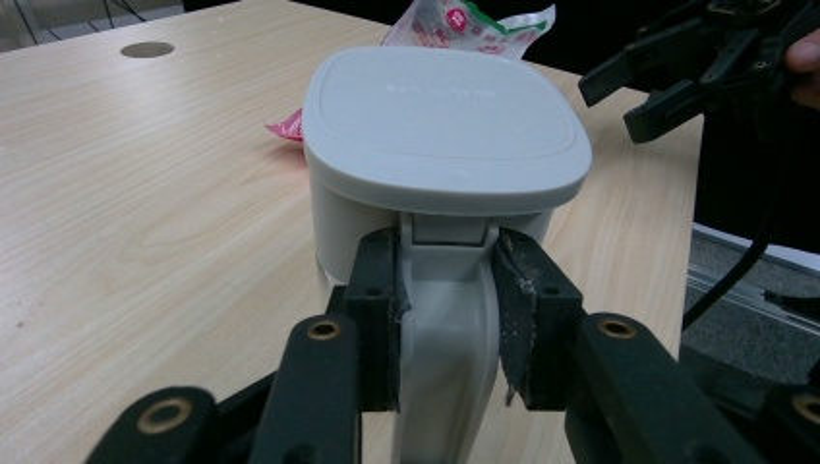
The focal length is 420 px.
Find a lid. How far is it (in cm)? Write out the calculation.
Position in the image: (445, 134)
Endpoints: (303, 125), (585, 136)
Span in pixels = sqrt((585 - 303)^2 + (136 - 125)^2) = 282 px
Physical span ≈ 6.4 cm
Distance from the camera = focal length * physical span / span in pixels = 420 * 6.4 / 282 = 9.5 cm
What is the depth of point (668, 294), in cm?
23.0
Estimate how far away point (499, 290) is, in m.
0.09
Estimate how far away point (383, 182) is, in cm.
8.1
